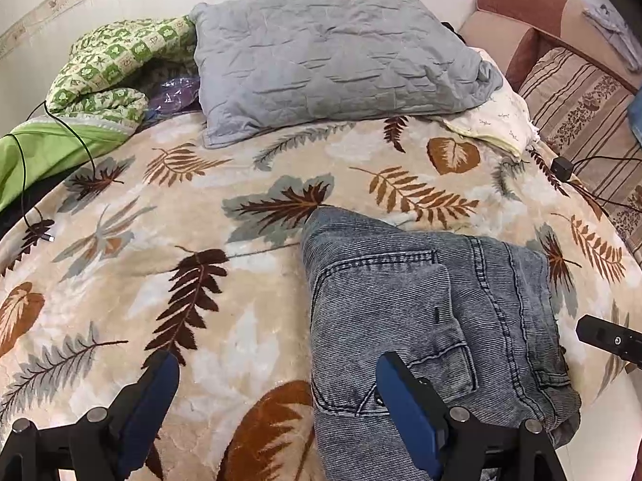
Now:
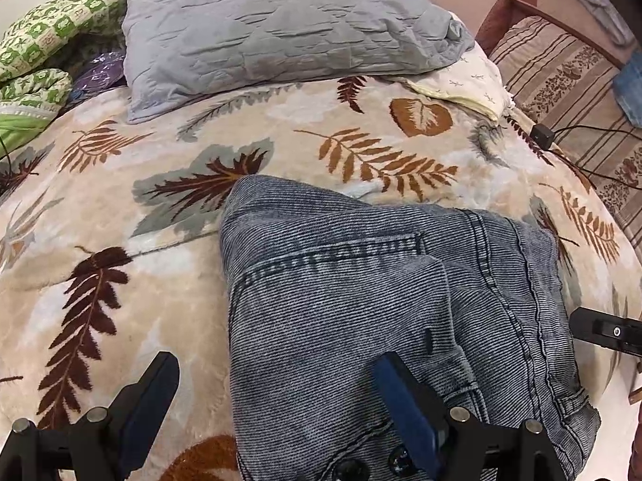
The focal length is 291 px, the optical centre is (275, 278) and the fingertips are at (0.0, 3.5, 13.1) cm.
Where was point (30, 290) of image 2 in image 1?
[136, 276]
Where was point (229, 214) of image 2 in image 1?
[311, 232]
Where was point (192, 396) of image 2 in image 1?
[277, 354]
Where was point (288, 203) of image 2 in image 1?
[351, 227]
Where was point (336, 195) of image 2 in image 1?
[382, 223]
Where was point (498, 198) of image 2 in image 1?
[508, 227]
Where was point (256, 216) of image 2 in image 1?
[331, 234]
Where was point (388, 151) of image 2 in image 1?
[423, 188]
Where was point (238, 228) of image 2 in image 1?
[319, 241]
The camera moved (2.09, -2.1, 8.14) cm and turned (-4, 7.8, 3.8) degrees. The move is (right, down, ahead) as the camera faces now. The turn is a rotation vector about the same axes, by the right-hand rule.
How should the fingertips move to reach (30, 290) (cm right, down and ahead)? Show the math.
Match in image 1: (136, 276)
Lens distortion: too large to triangulate
Depth ≈ 18.5 cm
Right of the camera ≈ -21.3 cm
Down from the camera ≈ 1.1 cm
From the fingertips = (right, down, depth) − fingertips = (-21.3, 1.1, 18.5) − (0.0, 3.5, 13.1) = (-21.3, -2.4, 5.4) cm
Would closing now pinch that exact spot? no
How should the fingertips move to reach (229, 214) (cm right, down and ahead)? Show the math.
Match in image 1: (311, 232)
Lens distortion: small
With the camera's turn undone = (311, 232) rotated by (4, -7.8, -3.8) degrees = (268, 210)
Disparity in x = 268 − 229 = 39 px
Pixels from centre = 268 − 275 = -7 px
Depth = (focal length × move right − pixels from centre × move ahead) ÷ disparity = (291 × 2.09 − (-7) × 8.14) ÷ 39 = (608.19 − (-56.98)) ÷ 39 = 665.17 ÷ 39 = 17.1 cm
Right of the camera = (x − centre x) × depth ÷ focal length = (229 − 275) × 17.1 ÷ 291 = -2.7 cm
Down from the camera = (y − centre y) × depth ÷ focal length = (214 − 278) × 17.1 ÷ 291 = -3.8 cm
From the fingertips = (right, down, depth) − fingertips = (-2.7, -3.8, 17.1) − (0.0, 3.5, 13.1) = (-2.7, -7.3, 4.0) cm
Would closing now pinch that exact spot? no
